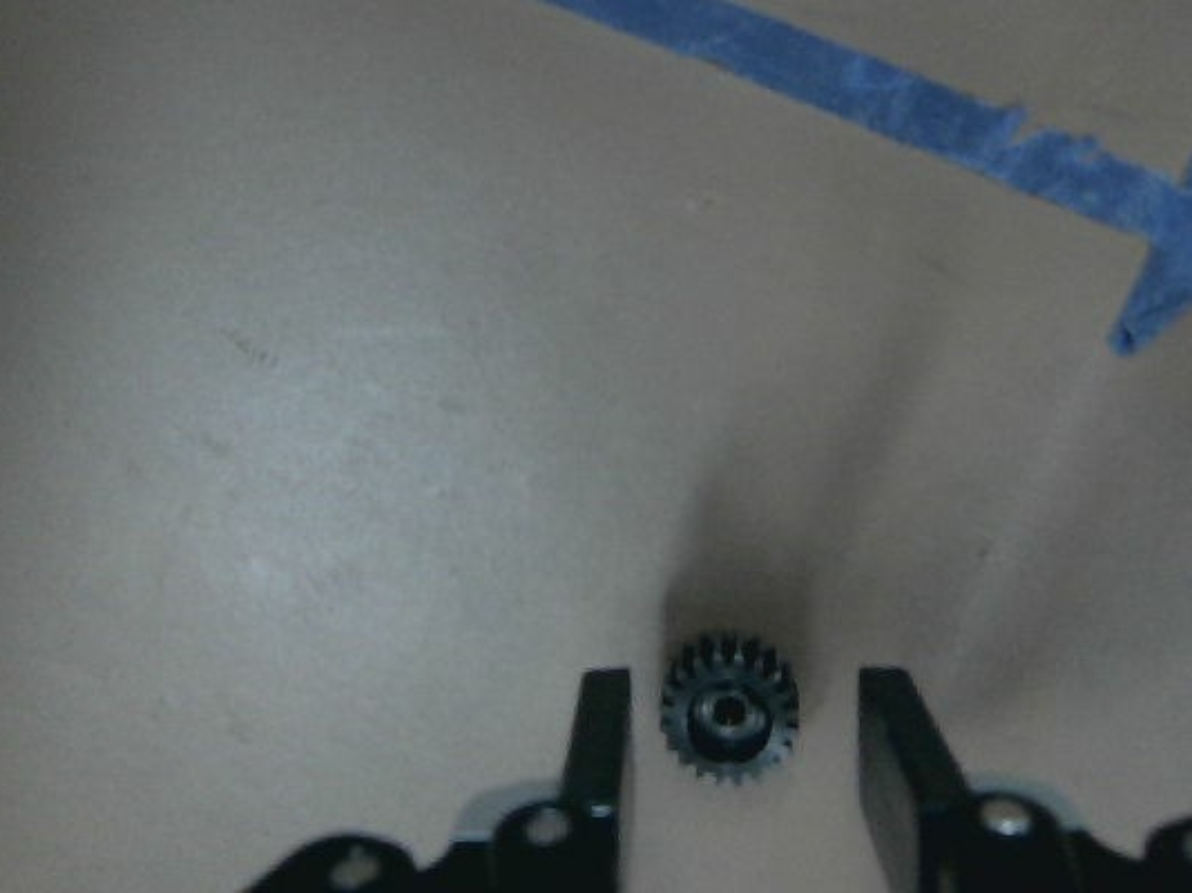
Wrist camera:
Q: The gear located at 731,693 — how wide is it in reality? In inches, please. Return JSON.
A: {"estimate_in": 0.8}
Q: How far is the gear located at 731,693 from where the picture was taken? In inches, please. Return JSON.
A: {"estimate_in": 6.3}
